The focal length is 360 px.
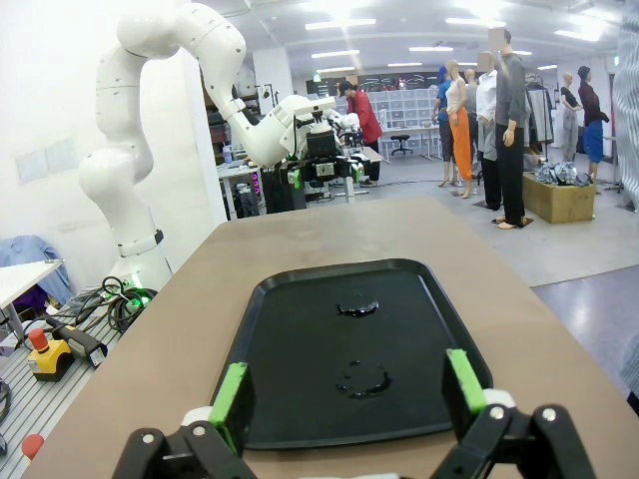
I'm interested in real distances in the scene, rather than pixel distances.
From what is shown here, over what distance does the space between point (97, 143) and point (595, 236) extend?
12.430ft

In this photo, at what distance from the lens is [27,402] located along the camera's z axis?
0.497 meters

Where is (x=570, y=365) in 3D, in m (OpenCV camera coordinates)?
(0.245, 0.109, 0.274)

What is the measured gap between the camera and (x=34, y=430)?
0.426 meters

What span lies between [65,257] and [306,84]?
179.06 inches

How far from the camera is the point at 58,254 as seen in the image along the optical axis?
2.070 metres

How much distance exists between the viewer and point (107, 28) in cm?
153.0

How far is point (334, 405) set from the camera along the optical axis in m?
0.303

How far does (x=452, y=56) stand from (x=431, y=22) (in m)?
0.875

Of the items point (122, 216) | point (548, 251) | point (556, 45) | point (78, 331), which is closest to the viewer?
point (78, 331)

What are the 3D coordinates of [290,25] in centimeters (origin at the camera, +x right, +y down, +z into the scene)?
(-32.8, -318.3, 445.8)

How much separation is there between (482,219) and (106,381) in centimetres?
348.9

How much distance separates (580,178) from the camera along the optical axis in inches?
111.76

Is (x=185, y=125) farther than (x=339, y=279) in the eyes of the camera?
Yes

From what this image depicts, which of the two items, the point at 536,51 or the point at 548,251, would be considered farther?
the point at 536,51

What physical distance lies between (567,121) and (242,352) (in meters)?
5.405

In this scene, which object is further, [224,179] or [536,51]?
[536,51]

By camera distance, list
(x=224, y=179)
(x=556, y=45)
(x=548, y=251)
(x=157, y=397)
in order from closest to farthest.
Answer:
(x=157, y=397), (x=548, y=251), (x=224, y=179), (x=556, y=45)

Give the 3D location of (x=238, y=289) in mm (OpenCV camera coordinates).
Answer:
(-119, 62, 567)

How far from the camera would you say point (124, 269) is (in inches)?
31.46

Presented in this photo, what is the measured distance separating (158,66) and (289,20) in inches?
138.02

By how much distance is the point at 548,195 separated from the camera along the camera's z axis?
9.297ft

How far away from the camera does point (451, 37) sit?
15.842 ft
